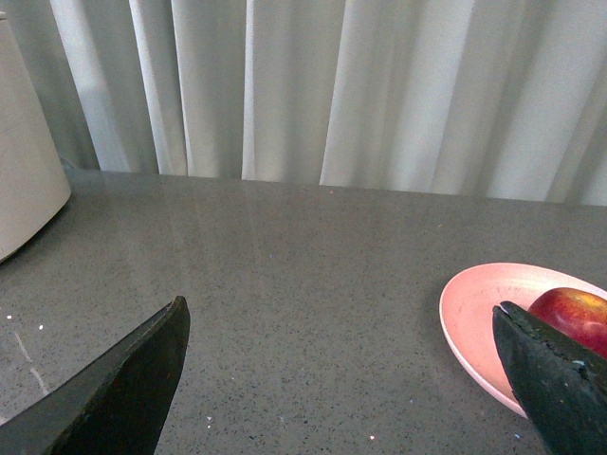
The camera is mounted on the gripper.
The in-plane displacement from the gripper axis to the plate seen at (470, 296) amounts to 19.4 centimetres right and 22.3 centimetres down.
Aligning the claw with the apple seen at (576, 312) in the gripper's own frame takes 24.1 centimetres right and 16.5 centimetres down.
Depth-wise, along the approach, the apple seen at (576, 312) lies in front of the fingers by 18.3 centimetres.
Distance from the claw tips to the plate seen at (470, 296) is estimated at 40.5 centimetres.
